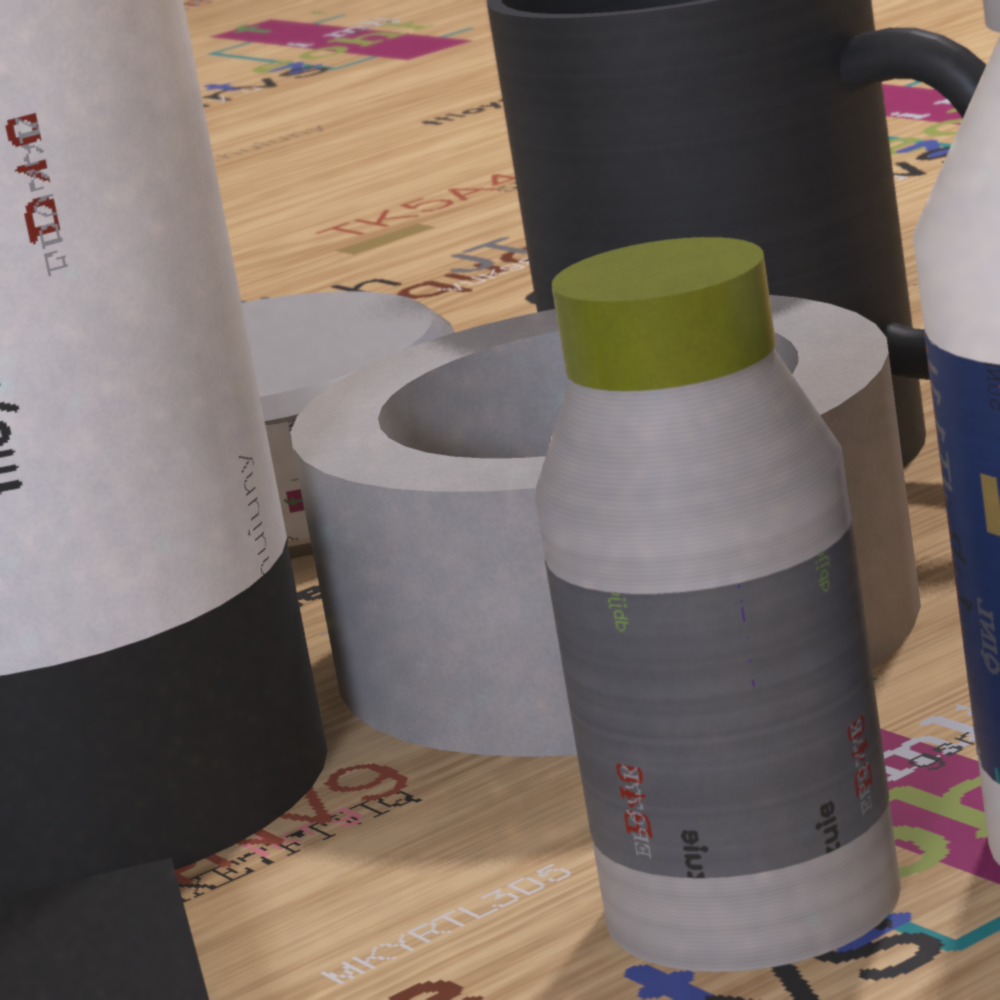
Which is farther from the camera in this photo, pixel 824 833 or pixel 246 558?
pixel 246 558

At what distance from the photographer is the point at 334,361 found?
26.84 inches

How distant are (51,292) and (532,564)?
94 mm

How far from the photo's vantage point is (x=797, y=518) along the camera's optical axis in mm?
459

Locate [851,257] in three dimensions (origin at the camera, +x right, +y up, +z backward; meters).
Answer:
(0.069, 0.047, -0.649)

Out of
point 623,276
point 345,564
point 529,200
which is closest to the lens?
point 623,276

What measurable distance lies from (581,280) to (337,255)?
0.449 m

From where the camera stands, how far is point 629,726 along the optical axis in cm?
46.8

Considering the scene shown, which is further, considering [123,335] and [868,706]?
[123,335]

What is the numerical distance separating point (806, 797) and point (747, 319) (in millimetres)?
69

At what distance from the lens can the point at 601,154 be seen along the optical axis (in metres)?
0.638

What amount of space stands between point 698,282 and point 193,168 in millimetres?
110

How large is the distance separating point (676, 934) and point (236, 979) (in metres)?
0.069

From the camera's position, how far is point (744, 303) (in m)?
0.456

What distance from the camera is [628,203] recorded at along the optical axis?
63.9 centimetres

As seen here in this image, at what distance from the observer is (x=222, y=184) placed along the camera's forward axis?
1.017m

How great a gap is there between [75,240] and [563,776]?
0.400ft

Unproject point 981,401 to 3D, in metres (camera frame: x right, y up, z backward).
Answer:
(0.067, 0.014, -0.460)

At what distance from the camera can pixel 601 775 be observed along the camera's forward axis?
47.7 centimetres

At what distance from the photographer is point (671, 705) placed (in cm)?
46.4

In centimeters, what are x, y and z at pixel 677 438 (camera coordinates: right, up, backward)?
(2.4, 0.8, -45.5)

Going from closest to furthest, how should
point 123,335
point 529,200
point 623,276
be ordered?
point 623,276, point 123,335, point 529,200

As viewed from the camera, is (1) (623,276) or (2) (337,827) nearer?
(1) (623,276)
